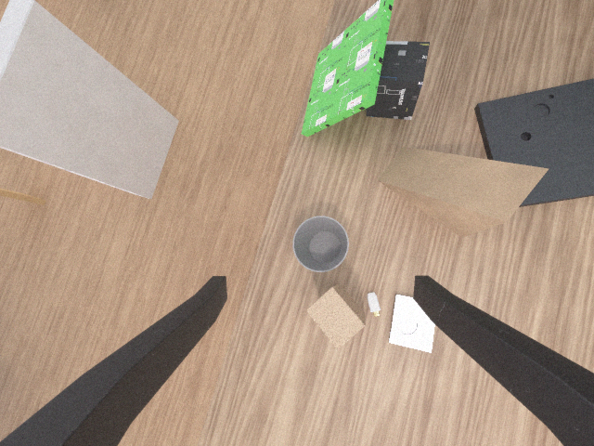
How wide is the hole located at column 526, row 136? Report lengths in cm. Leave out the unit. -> 1.3
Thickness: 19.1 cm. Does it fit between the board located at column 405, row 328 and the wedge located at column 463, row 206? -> no
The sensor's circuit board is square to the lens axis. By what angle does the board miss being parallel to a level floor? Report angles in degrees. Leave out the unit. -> 16
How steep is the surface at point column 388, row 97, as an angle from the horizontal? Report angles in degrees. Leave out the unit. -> 90
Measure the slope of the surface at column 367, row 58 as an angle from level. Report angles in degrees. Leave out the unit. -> 47
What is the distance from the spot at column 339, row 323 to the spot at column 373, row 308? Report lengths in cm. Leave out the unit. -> 11.5
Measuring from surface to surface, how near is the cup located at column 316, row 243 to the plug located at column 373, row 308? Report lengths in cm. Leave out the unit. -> 6.3
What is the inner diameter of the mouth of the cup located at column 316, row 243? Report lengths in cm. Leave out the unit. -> 7.2
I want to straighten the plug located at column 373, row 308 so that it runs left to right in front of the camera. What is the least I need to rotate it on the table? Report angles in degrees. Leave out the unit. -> 77
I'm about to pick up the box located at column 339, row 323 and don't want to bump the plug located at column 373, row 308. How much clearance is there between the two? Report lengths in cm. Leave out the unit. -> 0.8
